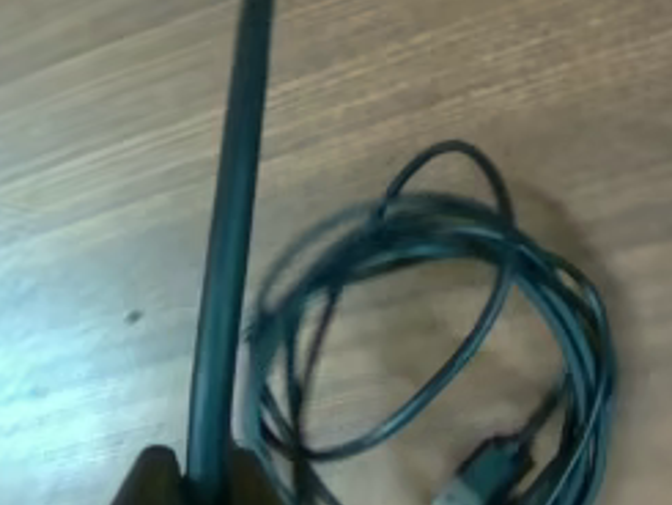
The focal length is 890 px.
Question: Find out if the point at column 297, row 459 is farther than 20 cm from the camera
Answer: yep

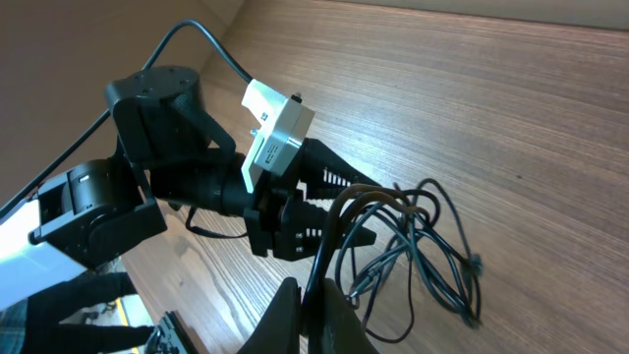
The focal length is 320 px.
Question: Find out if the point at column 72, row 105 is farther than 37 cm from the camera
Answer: yep

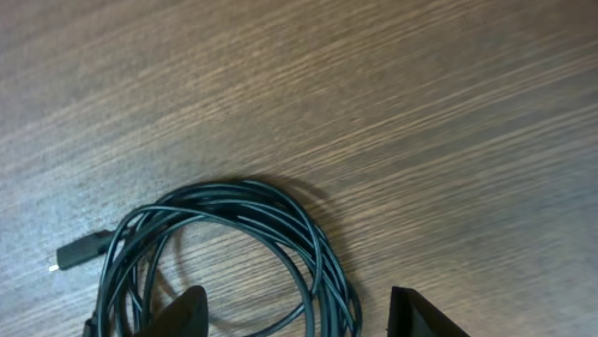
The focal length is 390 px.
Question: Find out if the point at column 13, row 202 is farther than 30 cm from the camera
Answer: nope

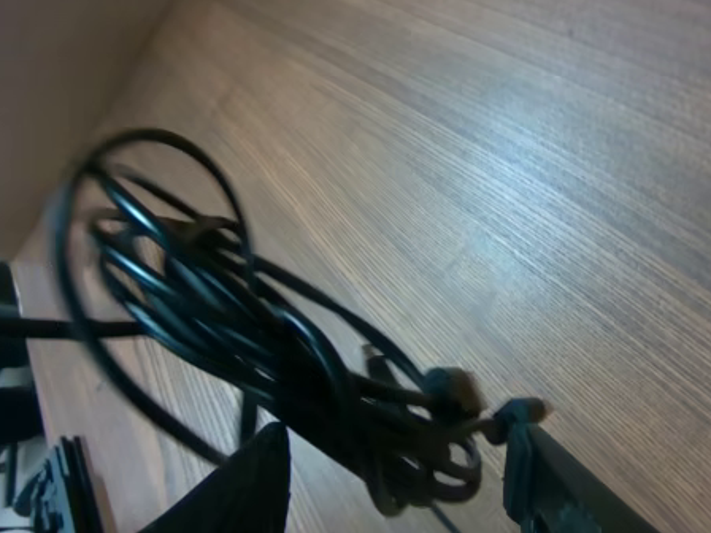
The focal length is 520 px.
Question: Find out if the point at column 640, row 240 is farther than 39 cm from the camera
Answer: nope

